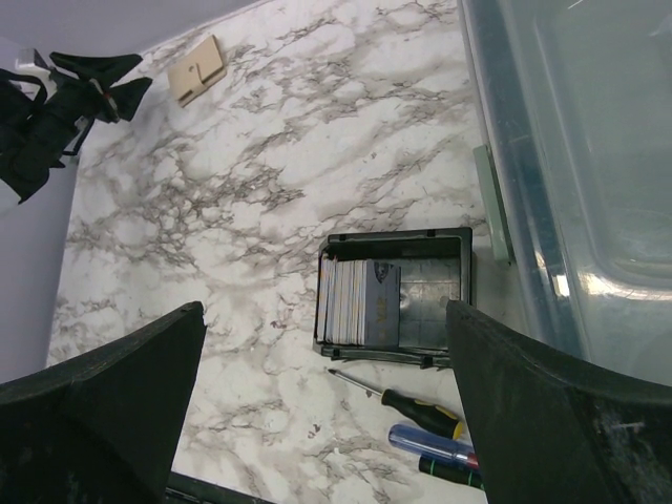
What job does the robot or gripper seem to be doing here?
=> It seems to be sorting or putting away flat, card-like items in a small black tray.
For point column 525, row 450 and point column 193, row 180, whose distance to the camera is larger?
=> Point column 193, row 180.
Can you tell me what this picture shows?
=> A view from above of a marbled surface with a black tray partly filled with upright card-like items, some screwdrivers, a large clear plastic bin, dark gripper fingers in the foreground and another black gripper at the upper left.
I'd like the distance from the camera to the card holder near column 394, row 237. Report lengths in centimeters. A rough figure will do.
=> 38 centimetres.
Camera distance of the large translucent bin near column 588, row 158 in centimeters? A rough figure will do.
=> 21 centimetres.
